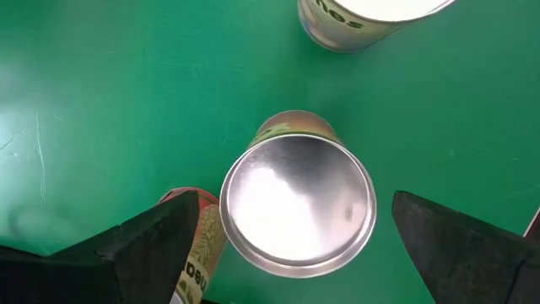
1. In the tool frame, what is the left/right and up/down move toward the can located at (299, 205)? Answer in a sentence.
Translate 0.1 cm right and 0.5 cm down.
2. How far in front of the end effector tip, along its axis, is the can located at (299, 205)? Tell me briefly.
0.7 cm.
